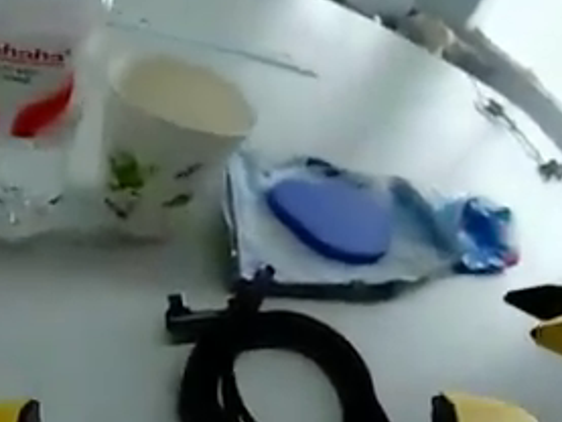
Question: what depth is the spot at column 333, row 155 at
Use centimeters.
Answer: Around 40.1 cm.

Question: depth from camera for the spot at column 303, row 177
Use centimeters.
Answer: Around 33.1 cm.

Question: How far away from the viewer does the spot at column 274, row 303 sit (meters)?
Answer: Around 0.236 m.

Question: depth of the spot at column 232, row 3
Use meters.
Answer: Around 0.641 m.

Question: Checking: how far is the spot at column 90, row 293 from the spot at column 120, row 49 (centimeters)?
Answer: Around 27.0 cm.

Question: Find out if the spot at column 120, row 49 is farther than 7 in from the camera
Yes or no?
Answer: Yes.

